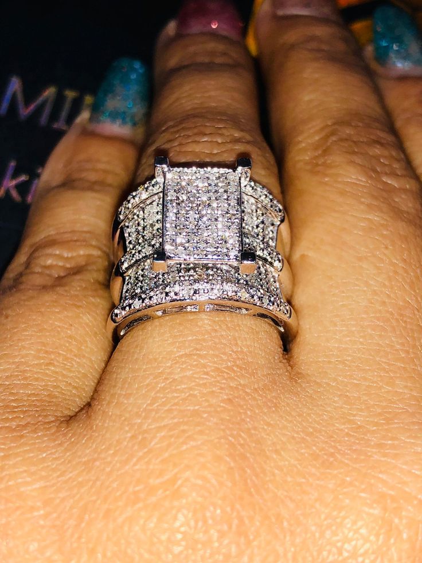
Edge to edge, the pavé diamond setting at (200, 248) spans 0.8 inches.
